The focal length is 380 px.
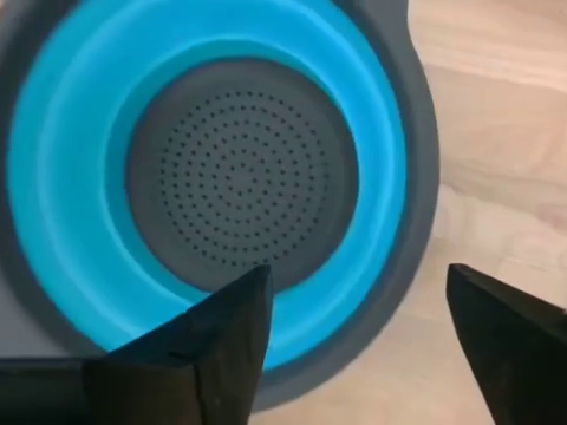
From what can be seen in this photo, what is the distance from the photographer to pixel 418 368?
0.212 meters

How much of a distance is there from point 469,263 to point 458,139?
0.069 meters

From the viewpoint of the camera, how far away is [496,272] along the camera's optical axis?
0.199m

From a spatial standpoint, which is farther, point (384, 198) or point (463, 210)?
point (463, 210)

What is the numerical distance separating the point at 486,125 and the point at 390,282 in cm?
11.3

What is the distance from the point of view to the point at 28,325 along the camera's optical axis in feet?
0.567

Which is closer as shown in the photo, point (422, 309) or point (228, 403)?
point (228, 403)

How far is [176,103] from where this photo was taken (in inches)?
9.01

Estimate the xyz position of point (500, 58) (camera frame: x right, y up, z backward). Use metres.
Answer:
(0.116, 0.083, -0.193)

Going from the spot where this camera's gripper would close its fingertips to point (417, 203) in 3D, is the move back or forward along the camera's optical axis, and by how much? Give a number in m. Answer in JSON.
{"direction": "forward", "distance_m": 0.036}

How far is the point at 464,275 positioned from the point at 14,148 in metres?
0.197

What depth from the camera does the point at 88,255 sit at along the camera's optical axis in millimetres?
200

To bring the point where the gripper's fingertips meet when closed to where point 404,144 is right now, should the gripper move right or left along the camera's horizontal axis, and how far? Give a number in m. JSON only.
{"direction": "right", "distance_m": 0.028}

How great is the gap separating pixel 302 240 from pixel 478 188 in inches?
4.06

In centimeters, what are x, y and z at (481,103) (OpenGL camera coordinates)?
(10.8, 5.9, -19.7)

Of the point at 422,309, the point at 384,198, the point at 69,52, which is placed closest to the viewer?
the point at 384,198

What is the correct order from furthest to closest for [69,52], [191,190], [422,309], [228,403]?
1. [191,190]
2. [422,309]
3. [69,52]
4. [228,403]

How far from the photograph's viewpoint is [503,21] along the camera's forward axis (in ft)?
0.627

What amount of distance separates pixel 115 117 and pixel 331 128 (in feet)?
0.384

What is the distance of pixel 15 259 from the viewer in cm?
18.1

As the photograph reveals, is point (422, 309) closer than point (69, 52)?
No

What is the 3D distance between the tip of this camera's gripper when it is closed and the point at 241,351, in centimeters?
4.3

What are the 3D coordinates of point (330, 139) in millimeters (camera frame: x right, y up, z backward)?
(27, 41, -216)

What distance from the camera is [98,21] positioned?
188 mm

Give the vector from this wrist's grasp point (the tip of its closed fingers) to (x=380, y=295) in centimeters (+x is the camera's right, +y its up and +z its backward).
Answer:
(1.7, -1.4, -4.2)

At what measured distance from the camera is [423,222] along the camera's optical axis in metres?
0.144

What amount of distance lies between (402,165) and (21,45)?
0.569 feet
